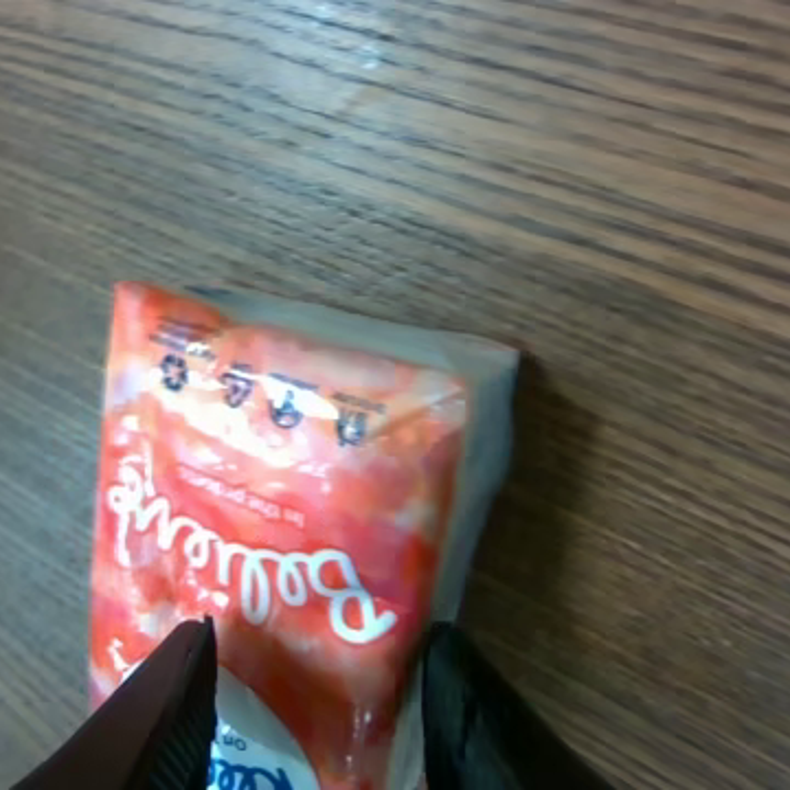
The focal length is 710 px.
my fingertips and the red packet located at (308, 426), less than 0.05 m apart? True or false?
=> True.
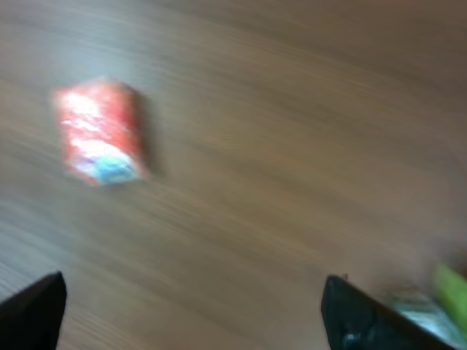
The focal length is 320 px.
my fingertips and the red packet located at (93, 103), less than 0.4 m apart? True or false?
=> True.
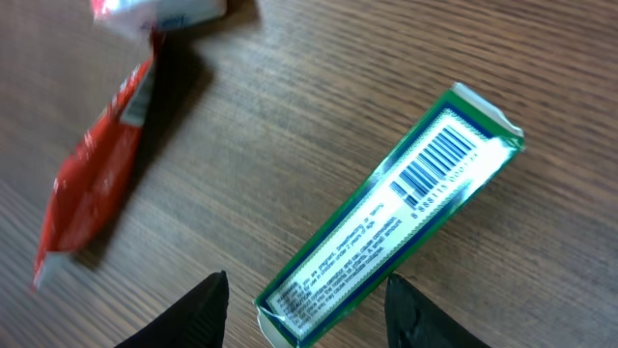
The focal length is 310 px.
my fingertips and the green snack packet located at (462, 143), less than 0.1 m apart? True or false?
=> True.
